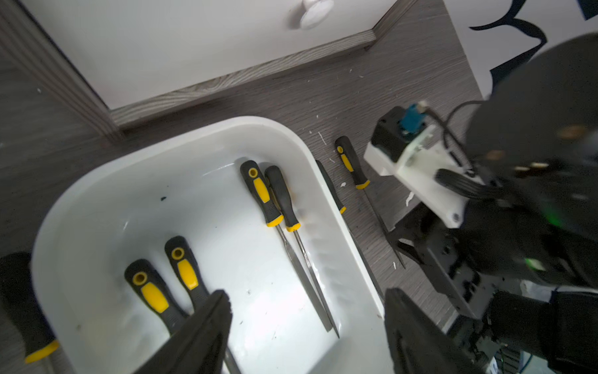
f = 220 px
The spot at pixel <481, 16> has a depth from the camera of 43 centimetres.
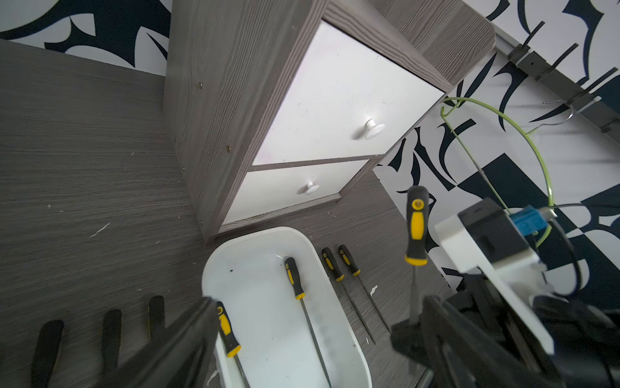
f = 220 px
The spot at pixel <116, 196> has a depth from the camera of 30 centimetres.
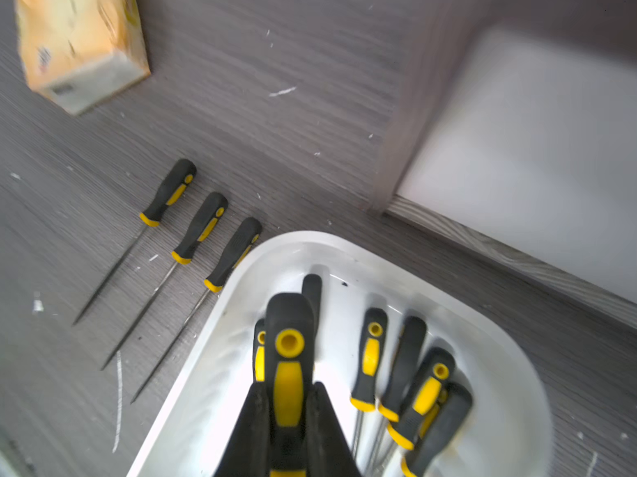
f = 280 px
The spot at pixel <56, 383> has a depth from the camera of 23 centimetres.
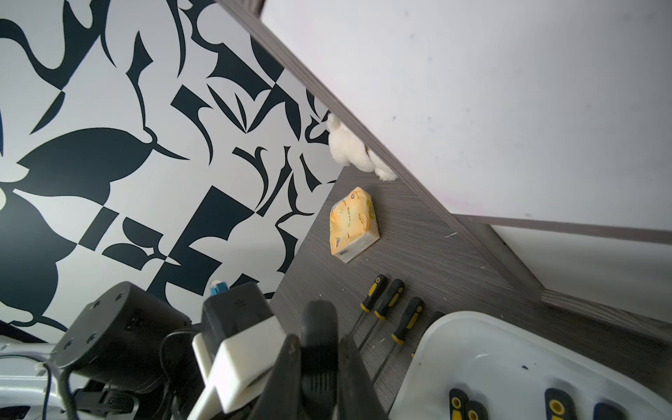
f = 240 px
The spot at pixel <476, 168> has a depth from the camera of 10 centimetres.
